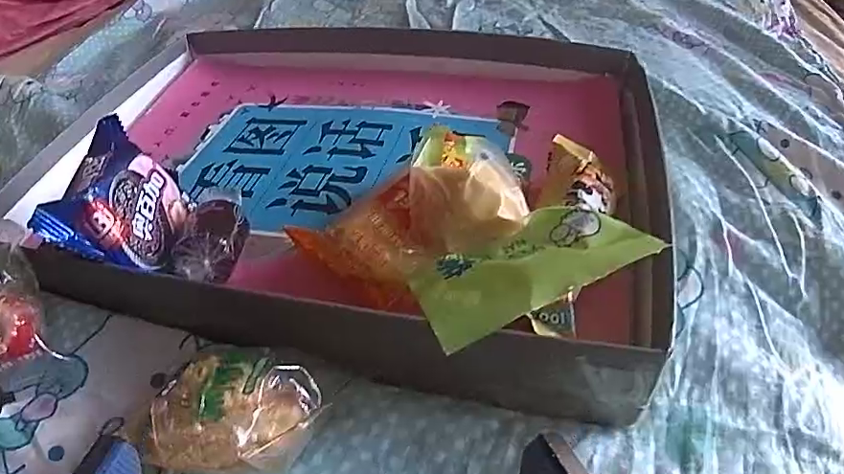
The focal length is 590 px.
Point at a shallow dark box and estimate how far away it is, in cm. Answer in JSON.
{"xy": [341, 328], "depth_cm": 18.6}
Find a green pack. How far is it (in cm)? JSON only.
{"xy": [518, 271], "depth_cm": 16.7}
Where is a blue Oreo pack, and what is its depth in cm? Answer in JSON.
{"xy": [130, 209], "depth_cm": 22.3}
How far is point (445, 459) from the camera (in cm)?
18.2
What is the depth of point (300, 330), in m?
0.193
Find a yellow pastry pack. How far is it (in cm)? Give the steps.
Pixel: (231, 410)
Endpoints: (149, 407), (315, 419)
Size in the image = sqrt((315 - 149)**2 + (419 - 407)**2) = 166 px
Physical size ~ 5.0 cm
Depth = focal length * physical size / size in the image = 590 * 5.0 / 166 = 17.8 cm
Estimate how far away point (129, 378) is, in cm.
21.5
